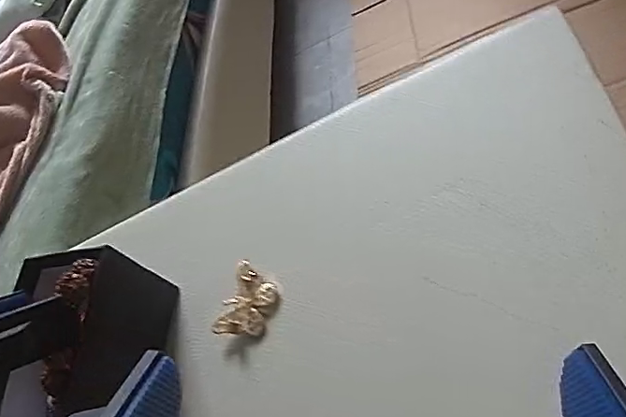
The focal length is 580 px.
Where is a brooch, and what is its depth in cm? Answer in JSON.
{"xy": [245, 309], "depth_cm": 29.2}
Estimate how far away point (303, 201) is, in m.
0.320
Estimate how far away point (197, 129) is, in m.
0.767
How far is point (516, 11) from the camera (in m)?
0.968
